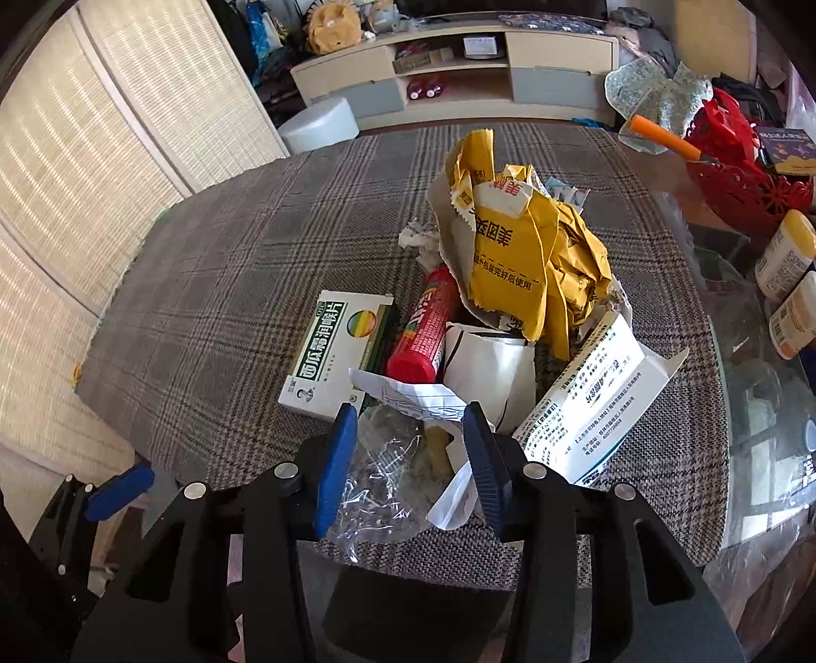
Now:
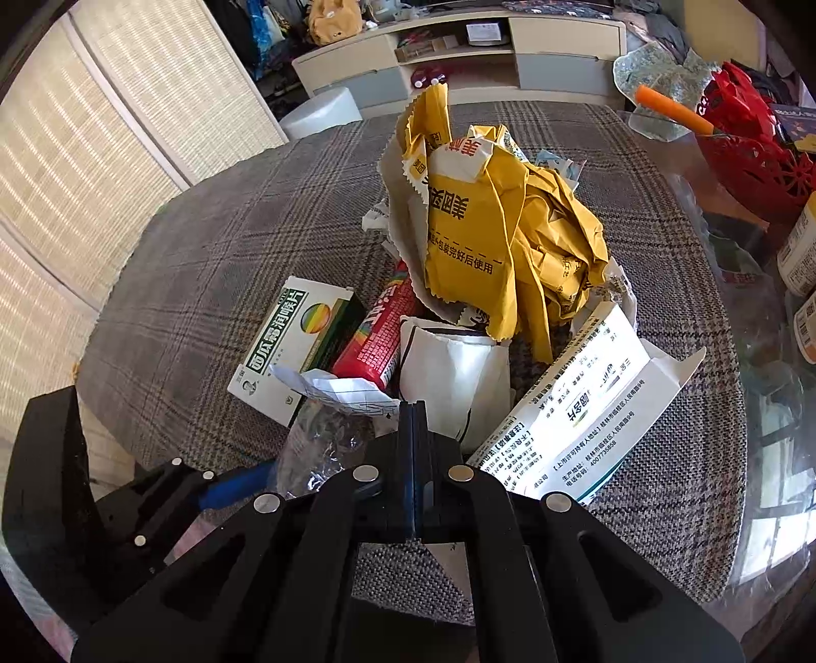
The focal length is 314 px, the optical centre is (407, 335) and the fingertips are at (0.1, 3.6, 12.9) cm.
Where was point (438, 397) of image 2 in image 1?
[485, 387]
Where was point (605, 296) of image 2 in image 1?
[607, 306]
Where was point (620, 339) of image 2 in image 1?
[623, 341]
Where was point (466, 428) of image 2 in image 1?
[504, 413]
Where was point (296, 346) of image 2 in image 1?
[347, 350]
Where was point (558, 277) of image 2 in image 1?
[574, 292]
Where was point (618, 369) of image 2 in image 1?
[621, 364]
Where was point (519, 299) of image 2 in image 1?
[547, 309]
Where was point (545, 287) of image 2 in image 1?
[566, 300]
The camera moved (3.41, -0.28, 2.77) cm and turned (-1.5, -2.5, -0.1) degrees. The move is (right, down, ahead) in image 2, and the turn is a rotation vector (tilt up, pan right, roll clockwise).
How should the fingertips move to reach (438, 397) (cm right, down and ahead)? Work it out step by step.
Same point in image 1: (485, 387)
Lens distortion: small
Without the rotation = (485, 387) rotated by (1.5, 2.5, 0.1) degrees = (499, 379)
Disparity in x = 499 − 438 = 61 px
Pixels from centre = 499 − 407 = 92 px
Depth = (focal length × move right − pixels from centre × move ahead) ÷ disparity = (314 × 3.41 − 92 × 2.77) ÷ 61 = (1070.74 − 254.84) ÷ 61 = 815.9 ÷ 61 = 13.4 cm
Right of the camera = (x − centre x) × depth ÷ focal length = (438 − 407) × 13.4 ÷ 314 = 1.3 cm
Down from the camera = (y − centre y) × depth ÷ focal length = (397 − 335) × 13.4 ÷ 314 = 2.6 cm
From the fingertips = (right, down, depth) − fingertips = (1.3, 2.6, 13.4) − (0.1, 3.6, 12.9) = (1.2, -1.0, 0.5) cm
Between the fingers? maybe
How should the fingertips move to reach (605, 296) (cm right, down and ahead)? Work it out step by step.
Same point in image 1: (607, 306)
Lens distortion: too large to triangulate
Estimated depth ≈ 14.1 cm
Right of the camera ≈ 10.5 cm
Down from the camera ≈ -2.0 cm
From the fingertips = (right, down, depth) − fingertips = (10.5, -2.0, 14.1) − (0.1, 3.6, 12.9) = (10.4, -5.6, 1.2) cm
Between the fingers? no
